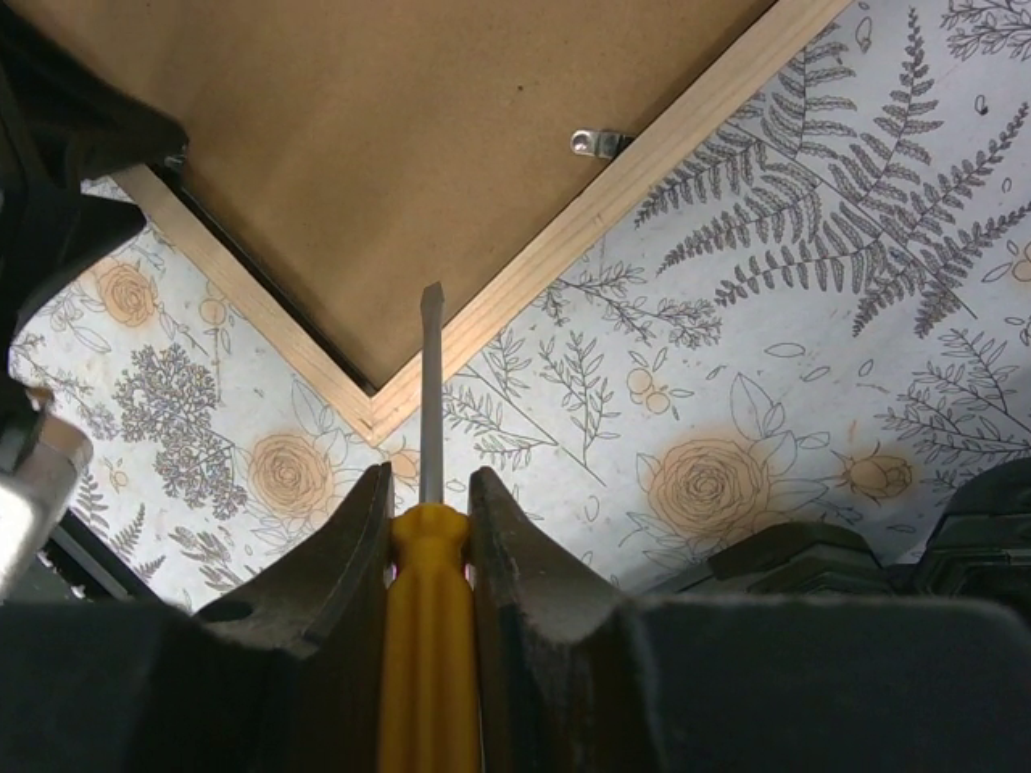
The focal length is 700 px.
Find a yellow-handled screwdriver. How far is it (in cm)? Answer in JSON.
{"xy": [430, 717], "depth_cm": 9.4}
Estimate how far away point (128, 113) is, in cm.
23.6
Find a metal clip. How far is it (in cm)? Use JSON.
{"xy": [596, 144], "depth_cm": 22.6}
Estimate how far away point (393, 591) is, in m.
0.11
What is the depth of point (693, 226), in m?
0.23
